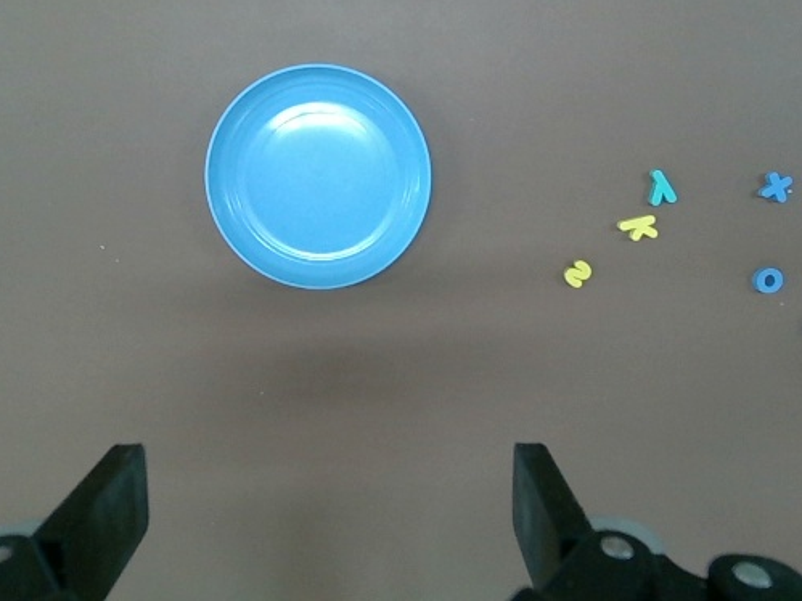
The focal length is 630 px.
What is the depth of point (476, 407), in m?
0.598
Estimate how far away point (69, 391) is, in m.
0.590
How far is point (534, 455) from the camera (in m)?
0.143
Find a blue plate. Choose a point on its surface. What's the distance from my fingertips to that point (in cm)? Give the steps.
Where the fingertips would meet: pixel (332, 458), depth ≈ 16.4 cm
Blue plate: pixel (319, 159), depth ≈ 56.0 cm
Forward = object depth − fingertip depth = 56.0 − 16.4 = 39.6 cm
Right of the fingertips ≈ -3.7 cm
Down from the fingertips ≈ -11.9 cm
Straight-line distance = √(forward² + right² + down²) = √(39.6² + (-3.7)² + (-11.9)²) = 41.5 cm
